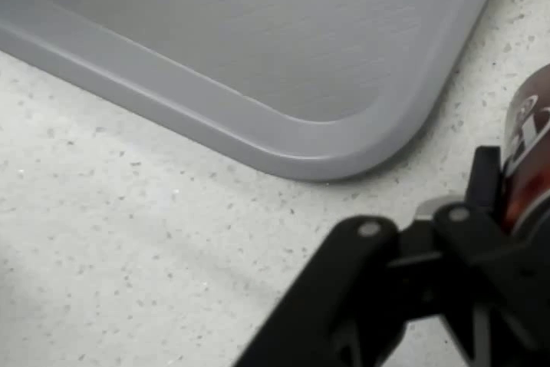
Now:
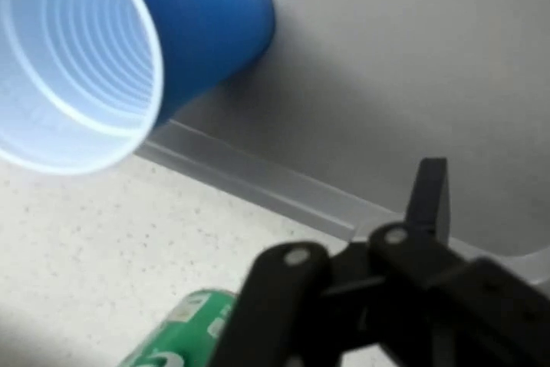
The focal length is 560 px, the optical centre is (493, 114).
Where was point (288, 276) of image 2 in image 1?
on the gripper
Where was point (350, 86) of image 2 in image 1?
out of view
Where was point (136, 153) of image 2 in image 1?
out of view
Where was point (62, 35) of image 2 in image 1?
out of view
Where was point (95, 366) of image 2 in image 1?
out of view
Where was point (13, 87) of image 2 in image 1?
out of view
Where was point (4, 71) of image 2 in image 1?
out of view
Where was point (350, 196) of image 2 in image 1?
[75, 18]
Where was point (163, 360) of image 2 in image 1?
out of view
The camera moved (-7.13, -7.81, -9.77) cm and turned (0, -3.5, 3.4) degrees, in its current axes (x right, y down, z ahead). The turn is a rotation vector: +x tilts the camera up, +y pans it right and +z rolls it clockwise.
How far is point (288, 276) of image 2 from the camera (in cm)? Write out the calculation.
In image 1: it moves with the camera, so can't triangulate
Estimated depth ≈ 9.9 cm
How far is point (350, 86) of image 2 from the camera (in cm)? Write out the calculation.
In image 1: out of view, so can't triangulate
Estimated depth ≈ 31.5 cm
